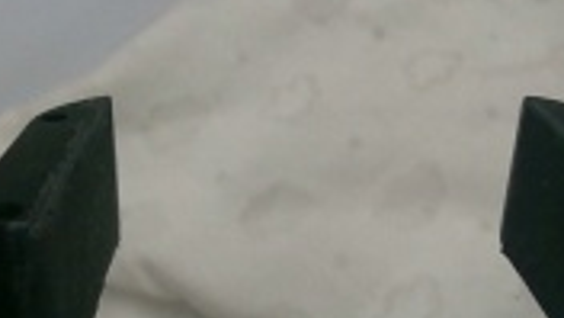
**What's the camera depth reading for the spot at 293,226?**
It's 17.5 cm away.

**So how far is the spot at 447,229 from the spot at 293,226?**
Roughly 4.2 cm in a straight line.

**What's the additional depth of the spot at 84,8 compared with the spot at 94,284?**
The spot at 84,8 sits 12.0 cm further back.

